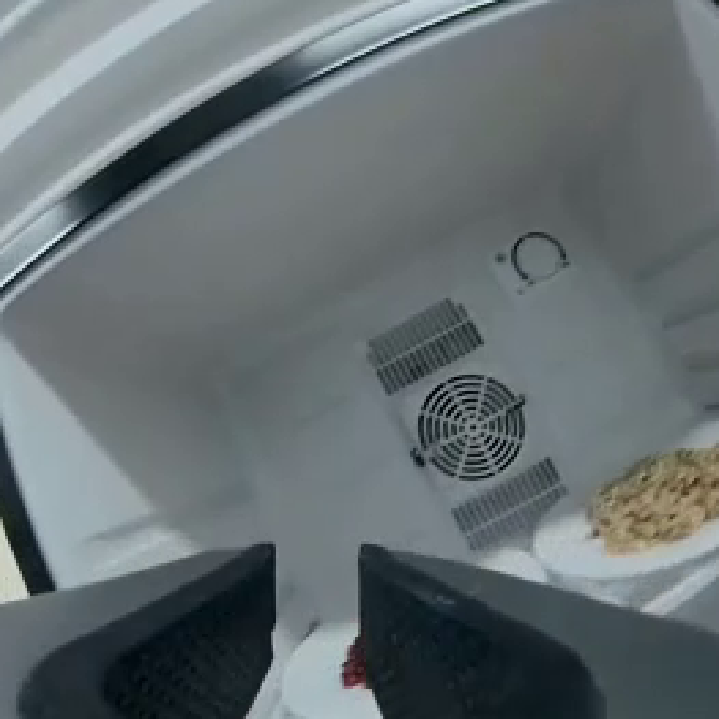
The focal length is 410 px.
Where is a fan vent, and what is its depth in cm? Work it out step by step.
Location: (471, 419)
Endpoints: (419, 427), (523, 427)
Apparent size = 523 − 419 = 104 px
Real size ≈ 8.1 cm
Distance from the camera = focal length × real size ÷ apparent size = 410 × 8.1 ÷ 104 = 31.9 cm
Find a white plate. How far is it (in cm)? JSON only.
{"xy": [570, 545], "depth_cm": 20.5}
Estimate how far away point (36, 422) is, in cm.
15.7
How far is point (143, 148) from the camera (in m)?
0.15
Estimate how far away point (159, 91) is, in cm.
88.3
